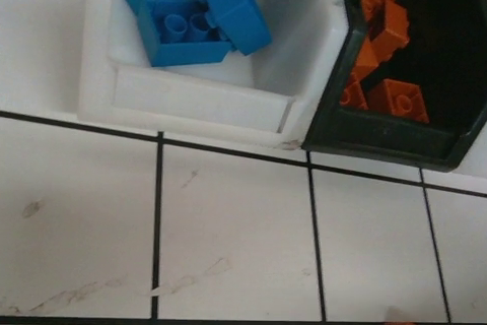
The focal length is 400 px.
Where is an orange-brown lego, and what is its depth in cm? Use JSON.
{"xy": [394, 98], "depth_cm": 27.8}
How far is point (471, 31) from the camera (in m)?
0.254
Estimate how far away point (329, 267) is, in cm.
24.3
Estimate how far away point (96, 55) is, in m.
0.173
